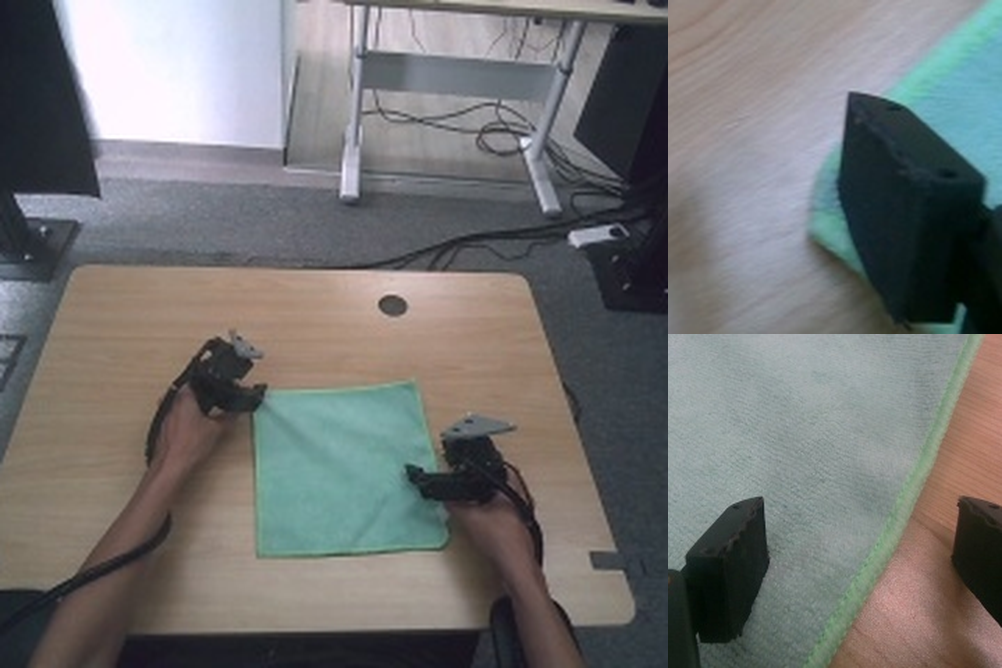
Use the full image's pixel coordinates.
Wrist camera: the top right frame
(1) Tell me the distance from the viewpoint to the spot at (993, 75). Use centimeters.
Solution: 13.4 centimeters.
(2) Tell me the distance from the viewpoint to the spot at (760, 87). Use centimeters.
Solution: Around 12.9 centimeters.
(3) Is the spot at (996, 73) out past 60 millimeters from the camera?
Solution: yes
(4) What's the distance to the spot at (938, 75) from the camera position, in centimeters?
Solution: Close to 13.3 centimeters.
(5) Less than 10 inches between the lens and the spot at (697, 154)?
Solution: yes
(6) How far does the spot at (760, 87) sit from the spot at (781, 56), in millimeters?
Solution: Estimated: 10 millimeters.
